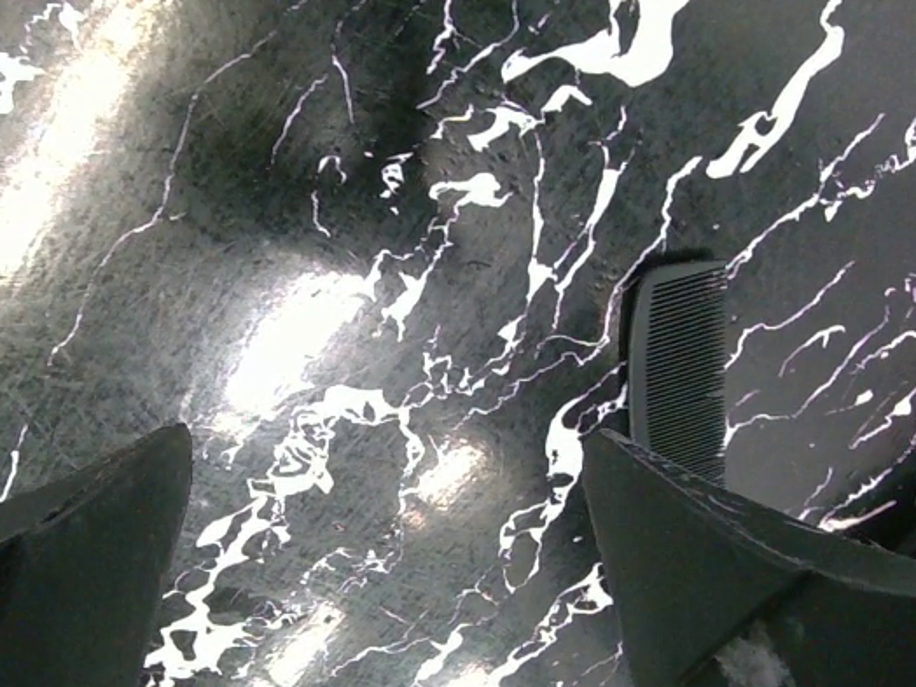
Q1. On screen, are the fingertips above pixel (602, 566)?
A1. yes

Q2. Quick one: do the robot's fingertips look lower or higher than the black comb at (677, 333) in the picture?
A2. lower

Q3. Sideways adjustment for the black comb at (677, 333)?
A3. right by 9.8 centimetres

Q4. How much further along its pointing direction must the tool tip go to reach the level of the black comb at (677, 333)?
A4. 7.4 centimetres

